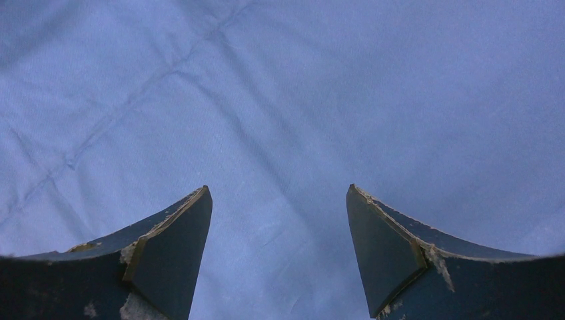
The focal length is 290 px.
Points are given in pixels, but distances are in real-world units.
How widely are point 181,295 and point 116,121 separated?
20.5cm

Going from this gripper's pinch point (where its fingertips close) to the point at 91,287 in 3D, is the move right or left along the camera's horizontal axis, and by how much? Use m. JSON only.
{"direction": "left", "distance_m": 0.035}

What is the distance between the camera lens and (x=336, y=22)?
0.819 ft

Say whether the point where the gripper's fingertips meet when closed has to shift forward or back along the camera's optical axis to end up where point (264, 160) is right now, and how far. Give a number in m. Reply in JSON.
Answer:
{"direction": "forward", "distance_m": 0.096}

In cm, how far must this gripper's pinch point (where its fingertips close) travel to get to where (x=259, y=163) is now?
9.9

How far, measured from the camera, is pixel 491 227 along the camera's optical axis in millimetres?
232

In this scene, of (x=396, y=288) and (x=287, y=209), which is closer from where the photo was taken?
(x=396, y=288)

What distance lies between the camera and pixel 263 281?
9.43 inches

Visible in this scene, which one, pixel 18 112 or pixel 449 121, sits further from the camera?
pixel 18 112

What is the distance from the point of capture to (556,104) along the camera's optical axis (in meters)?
0.23

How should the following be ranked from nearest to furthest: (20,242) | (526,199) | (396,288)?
1. (396,288)
2. (526,199)
3. (20,242)

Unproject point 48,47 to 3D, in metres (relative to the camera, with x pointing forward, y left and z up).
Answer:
(0.263, 0.214, 0.104)

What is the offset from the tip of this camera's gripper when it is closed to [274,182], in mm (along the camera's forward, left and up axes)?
(95, 4, -1)

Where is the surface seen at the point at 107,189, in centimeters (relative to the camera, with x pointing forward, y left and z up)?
(25.1, 15.2, -2.5)

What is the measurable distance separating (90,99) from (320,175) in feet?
0.71

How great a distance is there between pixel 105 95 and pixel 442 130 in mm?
295

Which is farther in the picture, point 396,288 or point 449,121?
point 449,121

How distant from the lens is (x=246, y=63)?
25.2 centimetres

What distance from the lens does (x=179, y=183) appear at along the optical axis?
0.814 feet

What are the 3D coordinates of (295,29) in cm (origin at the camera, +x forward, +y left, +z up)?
(25.1, -1.3, 11.5)

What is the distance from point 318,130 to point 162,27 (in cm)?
16.8

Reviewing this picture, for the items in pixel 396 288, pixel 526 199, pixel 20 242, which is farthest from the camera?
pixel 20 242

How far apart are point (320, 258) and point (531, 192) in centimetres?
18.0

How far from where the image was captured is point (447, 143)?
0.781 ft

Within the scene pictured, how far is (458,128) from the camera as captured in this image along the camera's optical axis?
238 mm

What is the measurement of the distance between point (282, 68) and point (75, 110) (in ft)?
0.62

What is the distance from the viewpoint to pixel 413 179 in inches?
9.37
